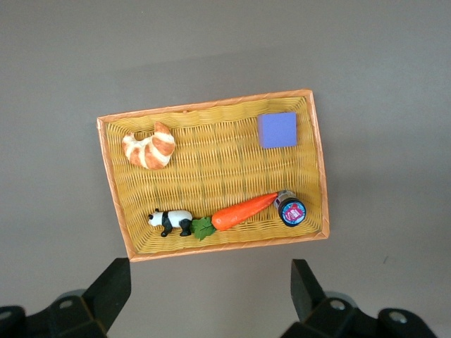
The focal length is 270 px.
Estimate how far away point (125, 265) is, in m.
0.14
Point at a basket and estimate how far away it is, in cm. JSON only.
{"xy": [220, 168], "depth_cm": 56.4}
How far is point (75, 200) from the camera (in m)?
0.58
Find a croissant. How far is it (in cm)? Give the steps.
Position in the image: (151, 153)
Edge pixels: (127, 158), (173, 139)
Size in the image = √((173 − 127)² + (158 − 139)²) = 50 px
Real size ≈ 9.6 cm
Distance from the camera = focal length × real size ÷ size in the image = 270 × 9.6 ÷ 50 = 51.8 cm
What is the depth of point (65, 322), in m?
0.09
